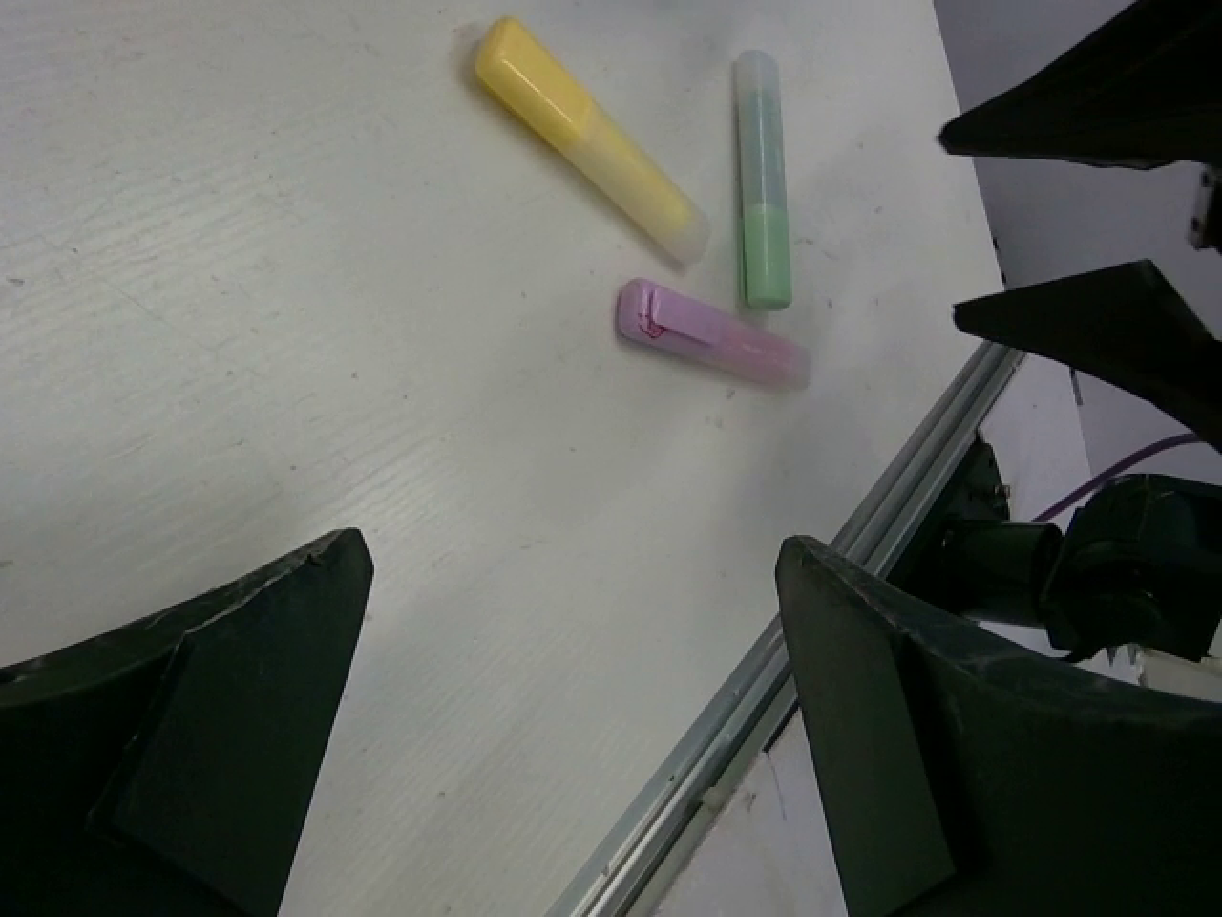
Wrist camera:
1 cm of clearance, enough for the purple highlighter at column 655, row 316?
No.
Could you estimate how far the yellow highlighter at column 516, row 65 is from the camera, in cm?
24.4
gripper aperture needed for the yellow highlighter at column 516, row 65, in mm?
21
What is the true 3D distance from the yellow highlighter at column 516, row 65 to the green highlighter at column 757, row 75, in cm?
14.5
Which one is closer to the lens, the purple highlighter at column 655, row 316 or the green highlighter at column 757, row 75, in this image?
purple highlighter
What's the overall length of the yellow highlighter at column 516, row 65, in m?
0.118
